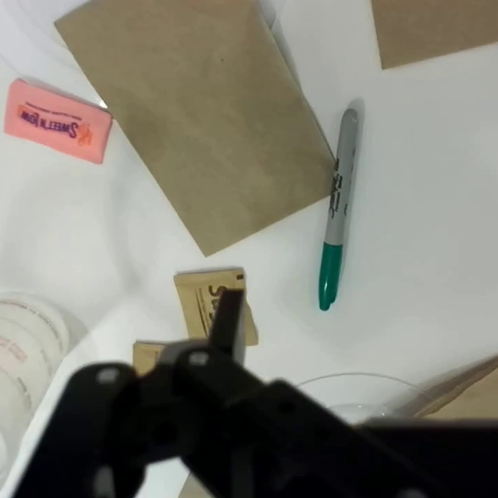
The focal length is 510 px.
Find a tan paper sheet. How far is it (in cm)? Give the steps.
Location: (226, 132)
Edge pixels: (129, 140), (286, 57)
Size in the image = sqrt((286 - 129)^2 + (140 - 57)^2) = 178 px
Real size: about 10.7 cm
Depth = focal length * real size / size in the image = 510 * 10.7 / 178 = 30.7 cm
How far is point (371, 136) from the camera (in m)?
0.318
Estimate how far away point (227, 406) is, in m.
0.094
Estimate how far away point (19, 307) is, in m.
0.335
